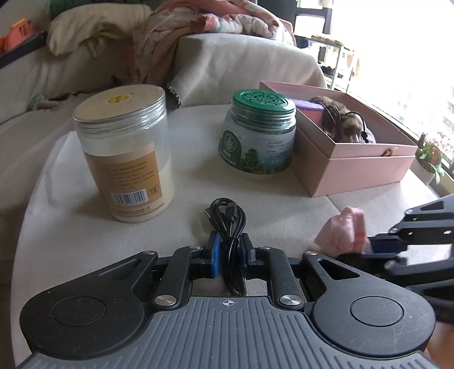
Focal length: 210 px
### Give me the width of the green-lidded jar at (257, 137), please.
0.073 metres.

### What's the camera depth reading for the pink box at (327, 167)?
0.194 metres.

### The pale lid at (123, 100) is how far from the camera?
0.131 metres.

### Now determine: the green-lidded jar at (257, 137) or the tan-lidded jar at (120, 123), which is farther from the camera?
The green-lidded jar.

